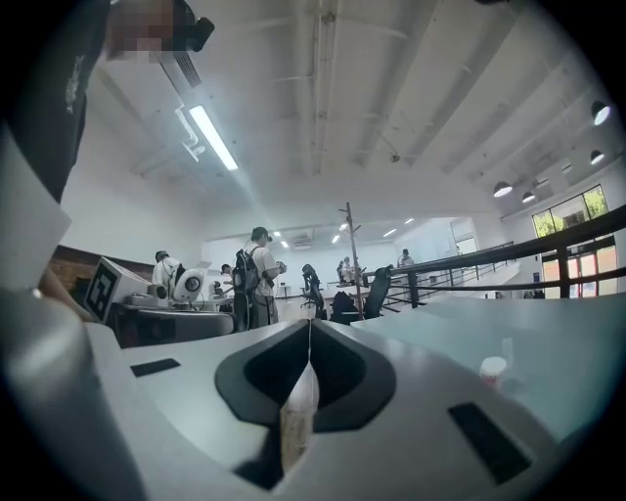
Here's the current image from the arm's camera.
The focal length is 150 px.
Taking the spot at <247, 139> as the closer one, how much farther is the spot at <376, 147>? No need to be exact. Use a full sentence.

The front-to-back separation from the spot at <247, 139> back to the spot at <376, 147> is 0.6 m.

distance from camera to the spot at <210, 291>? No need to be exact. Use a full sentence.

The scene depth at the spot at <210, 291> is 3.4 m.

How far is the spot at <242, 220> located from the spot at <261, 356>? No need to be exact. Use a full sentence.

The distance of the spot at <242, 220> from the spot at <261, 356> is about 3.8 m.

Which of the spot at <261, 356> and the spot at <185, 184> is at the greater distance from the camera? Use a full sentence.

Between the spot at <261, 356> and the spot at <185, 184>, the more distant from the lens is the spot at <185, 184>.

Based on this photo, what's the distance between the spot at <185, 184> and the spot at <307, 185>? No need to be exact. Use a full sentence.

Measured in 3D, the distance from the spot at <185, 184> to the spot at <307, 185> is 3.1 m.

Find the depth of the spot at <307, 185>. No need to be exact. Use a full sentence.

In this image, the depth of the spot at <307, 185> is roughly 3.6 m.

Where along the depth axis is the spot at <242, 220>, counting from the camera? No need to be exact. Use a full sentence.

From the lens, the spot at <242, 220> is about 3.4 m away.

